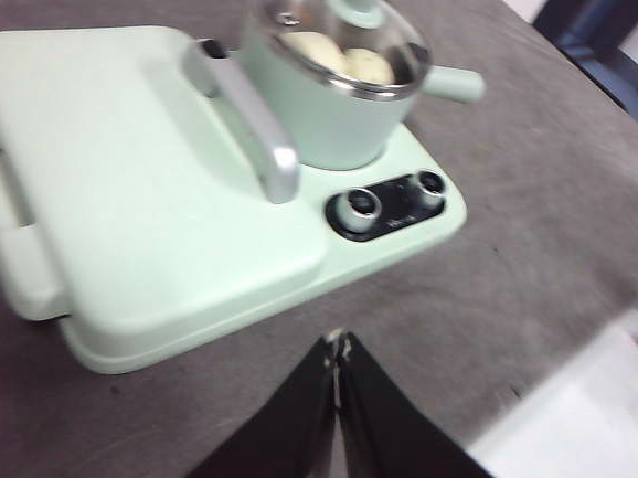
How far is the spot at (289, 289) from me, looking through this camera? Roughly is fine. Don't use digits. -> thirty-four centimetres
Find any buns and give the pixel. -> (363, 65)
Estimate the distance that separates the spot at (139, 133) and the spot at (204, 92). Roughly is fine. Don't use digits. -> six centimetres
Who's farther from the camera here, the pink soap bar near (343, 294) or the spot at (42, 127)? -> not in this picture
